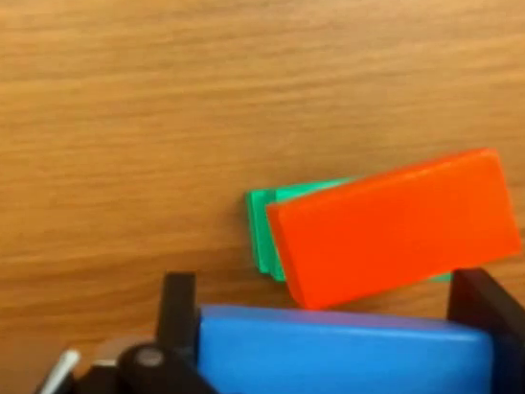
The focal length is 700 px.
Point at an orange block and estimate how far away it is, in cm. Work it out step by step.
Position in the image: (394, 226)
Endpoints: (280, 260), (508, 197)
Apparent span = √((508 - 280)² + (260 - 197)²) = 237 px
True span ≈ 6.2 cm
Depth = focal length × true span / apparent span = 700 × 6.2 / 237 = 18.3 cm
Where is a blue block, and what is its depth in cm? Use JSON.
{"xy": [347, 390], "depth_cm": 14.1}
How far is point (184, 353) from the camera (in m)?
0.125
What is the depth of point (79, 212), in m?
0.272
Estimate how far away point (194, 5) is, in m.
0.268
